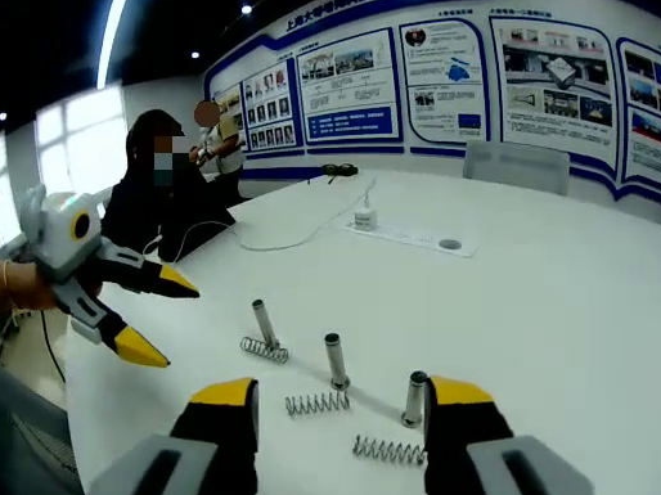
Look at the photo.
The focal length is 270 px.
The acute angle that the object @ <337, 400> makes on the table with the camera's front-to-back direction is 89°.
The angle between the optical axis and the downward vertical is 65°.
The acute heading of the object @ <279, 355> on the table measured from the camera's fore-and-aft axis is 62°.
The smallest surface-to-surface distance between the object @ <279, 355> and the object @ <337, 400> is 5 centimetres.
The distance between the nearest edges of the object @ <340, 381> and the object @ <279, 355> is 6 centimetres.
